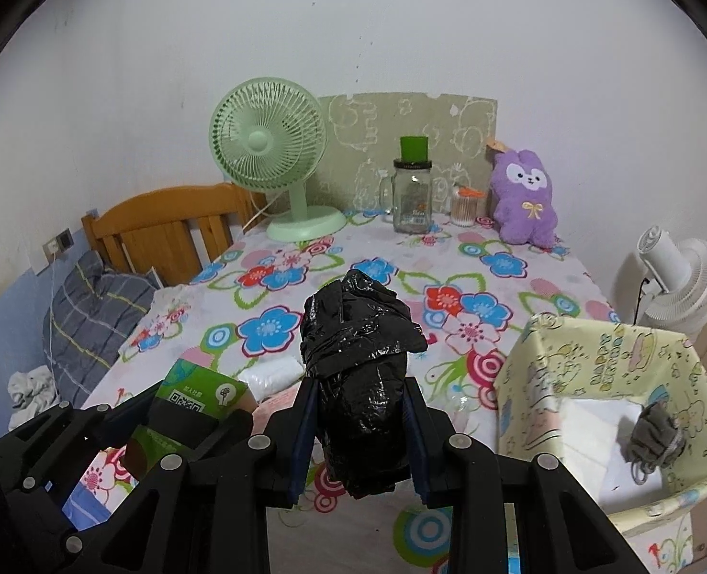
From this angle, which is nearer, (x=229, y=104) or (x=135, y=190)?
(x=229, y=104)

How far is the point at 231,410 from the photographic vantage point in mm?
117

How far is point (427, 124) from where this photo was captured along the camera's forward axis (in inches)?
21.89

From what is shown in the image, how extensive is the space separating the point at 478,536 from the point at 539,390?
0.127 m

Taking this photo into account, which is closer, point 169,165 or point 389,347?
point 389,347

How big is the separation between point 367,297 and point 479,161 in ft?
1.927

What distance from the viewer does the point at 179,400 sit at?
0.377 feet

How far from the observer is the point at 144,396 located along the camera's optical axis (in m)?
0.115

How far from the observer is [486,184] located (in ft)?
1.951

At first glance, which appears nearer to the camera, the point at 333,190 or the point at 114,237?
the point at 333,190

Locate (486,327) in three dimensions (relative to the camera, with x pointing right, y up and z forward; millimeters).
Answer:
(156, -46, 319)

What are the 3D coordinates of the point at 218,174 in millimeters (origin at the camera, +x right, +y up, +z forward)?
(-368, 314, 709)

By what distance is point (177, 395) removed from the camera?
117mm

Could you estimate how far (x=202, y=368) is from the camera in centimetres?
13.1

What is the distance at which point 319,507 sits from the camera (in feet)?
0.558

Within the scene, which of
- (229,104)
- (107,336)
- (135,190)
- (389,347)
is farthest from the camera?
(135,190)

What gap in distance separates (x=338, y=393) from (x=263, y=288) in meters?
0.354

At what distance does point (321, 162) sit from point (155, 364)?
551 mm

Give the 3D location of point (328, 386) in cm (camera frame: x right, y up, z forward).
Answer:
(-1.0, -3.8, 10.7)

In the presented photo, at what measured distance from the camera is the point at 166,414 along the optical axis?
0.109m

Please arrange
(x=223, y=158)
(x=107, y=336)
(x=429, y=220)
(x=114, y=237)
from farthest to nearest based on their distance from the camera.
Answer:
(x=114, y=237) > (x=107, y=336) > (x=429, y=220) > (x=223, y=158)

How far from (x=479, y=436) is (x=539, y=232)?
0.431 m

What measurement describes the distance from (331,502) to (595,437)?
0.769 feet
